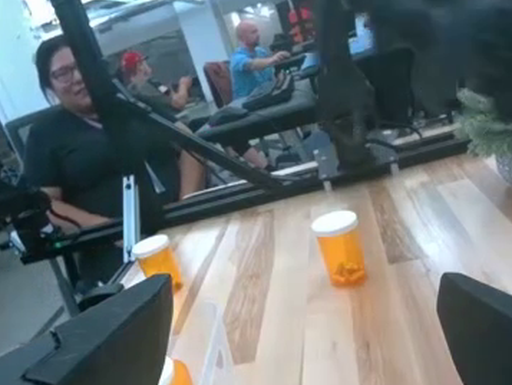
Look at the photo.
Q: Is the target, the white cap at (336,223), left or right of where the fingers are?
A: Right.
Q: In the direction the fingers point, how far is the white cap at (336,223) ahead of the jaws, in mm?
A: Around 323 mm.
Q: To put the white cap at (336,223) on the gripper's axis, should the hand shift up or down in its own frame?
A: Down.
